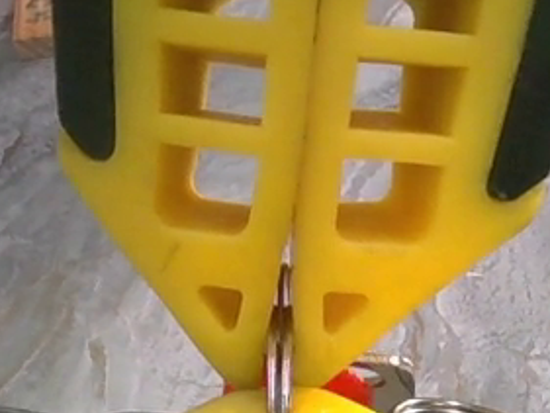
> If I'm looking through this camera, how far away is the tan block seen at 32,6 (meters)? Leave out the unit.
0.400
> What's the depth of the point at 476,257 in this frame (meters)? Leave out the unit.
0.085
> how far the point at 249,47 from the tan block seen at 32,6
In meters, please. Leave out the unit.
0.361
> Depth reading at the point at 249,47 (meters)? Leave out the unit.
0.074
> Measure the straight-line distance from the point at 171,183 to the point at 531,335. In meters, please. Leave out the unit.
0.237
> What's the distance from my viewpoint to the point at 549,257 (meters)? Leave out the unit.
0.312
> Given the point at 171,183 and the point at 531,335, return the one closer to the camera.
point at 171,183
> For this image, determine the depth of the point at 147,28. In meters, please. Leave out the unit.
0.074
